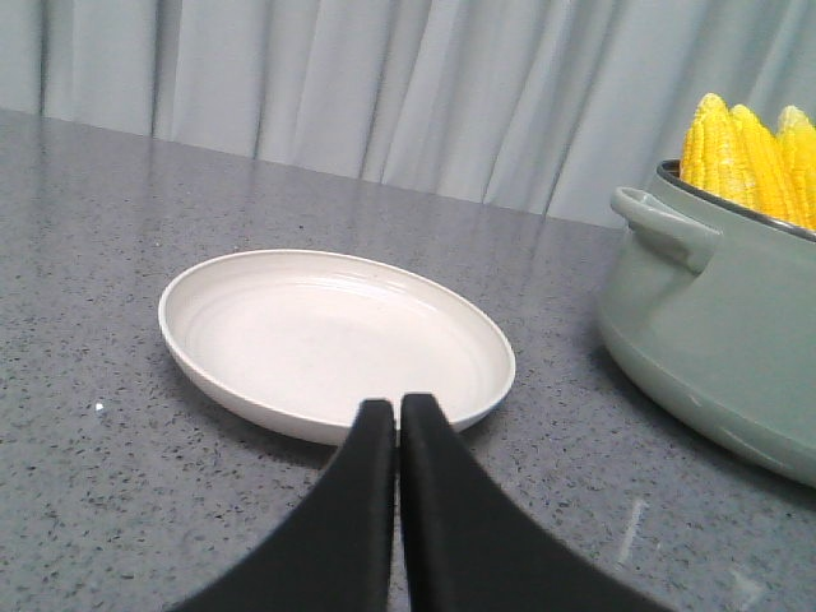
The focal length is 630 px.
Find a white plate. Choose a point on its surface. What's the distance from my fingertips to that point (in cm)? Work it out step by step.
Where the fingertips would meet: pixel (393, 436), depth ≈ 12.0 cm
White plate: pixel (333, 334), depth ≈ 37.9 cm
Ahead = object depth - fingertip depth = 37.9 - 12.0 = 25.9 cm
Right of the fingertips ≈ -3.6 cm
Down from the fingertips ≈ 0.3 cm
Total distance = √(ahead² + right² + down²) = √(25.9² + (-3.6)² + 0.3²) = 26.2 cm
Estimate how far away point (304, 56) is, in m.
0.735
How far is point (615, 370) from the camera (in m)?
0.434
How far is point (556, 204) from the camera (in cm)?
81.1
